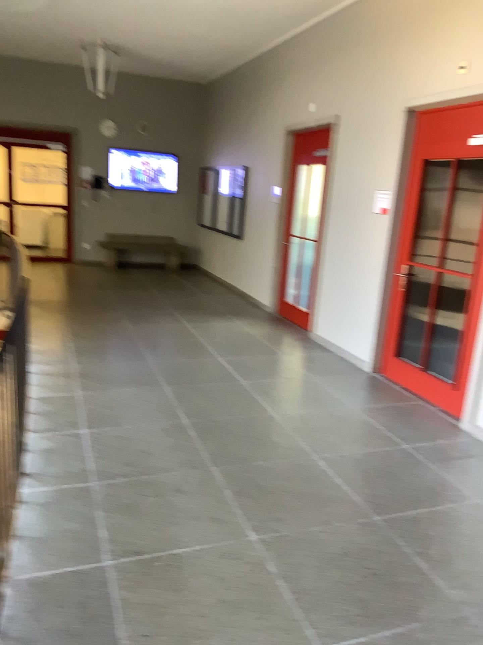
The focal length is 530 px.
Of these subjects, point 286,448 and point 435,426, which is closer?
point 286,448

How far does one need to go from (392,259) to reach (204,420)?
89.4 inches

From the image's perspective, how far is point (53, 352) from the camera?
4828mm

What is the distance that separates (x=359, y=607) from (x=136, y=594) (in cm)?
91

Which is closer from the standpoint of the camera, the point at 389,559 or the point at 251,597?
the point at 251,597

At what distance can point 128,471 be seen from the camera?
305 centimetres

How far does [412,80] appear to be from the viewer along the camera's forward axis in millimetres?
4406

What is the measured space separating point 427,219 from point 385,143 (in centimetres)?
91

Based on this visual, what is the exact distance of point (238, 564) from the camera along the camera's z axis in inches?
93.3

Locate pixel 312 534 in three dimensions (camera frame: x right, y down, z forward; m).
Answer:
(0.35, 1.07, 2.62)

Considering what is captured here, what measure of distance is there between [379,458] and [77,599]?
2.05 meters

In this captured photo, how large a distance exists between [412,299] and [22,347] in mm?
3155

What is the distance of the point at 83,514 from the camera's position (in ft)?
8.60

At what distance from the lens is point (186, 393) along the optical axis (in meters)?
4.25

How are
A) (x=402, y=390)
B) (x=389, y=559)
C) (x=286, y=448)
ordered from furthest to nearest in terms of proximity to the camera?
1. (x=402, y=390)
2. (x=286, y=448)
3. (x=389, y=559)

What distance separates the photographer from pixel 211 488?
2936mm

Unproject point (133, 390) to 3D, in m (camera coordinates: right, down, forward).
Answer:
(-0.84, 0.59, 4.21)

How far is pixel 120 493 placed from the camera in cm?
282

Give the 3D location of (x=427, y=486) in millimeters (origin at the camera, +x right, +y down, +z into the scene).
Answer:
(1103, 1005, 3152)

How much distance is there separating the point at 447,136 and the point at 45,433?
12.0 feet

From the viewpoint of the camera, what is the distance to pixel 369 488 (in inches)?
121

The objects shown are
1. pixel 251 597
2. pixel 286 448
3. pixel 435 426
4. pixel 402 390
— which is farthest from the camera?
pixel 402 390

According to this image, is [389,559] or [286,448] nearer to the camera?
[389,559]
